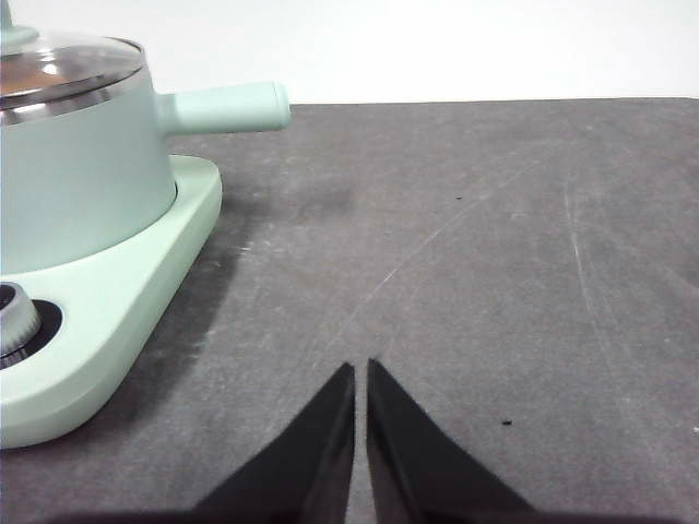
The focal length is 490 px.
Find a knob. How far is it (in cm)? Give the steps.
Pixel: (20, 321)
Edge pixels: (20, 287), (20, 348)
Apparent size = 348 - 287 = 61 px
True size ≈ 2.8 cm
Distance from the camera = focal length × true size / apparent size = 490 × 2.8 / 61 = 22.5 cm
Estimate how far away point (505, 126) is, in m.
0.602
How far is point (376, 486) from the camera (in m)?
0.107
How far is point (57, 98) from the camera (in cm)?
24.1
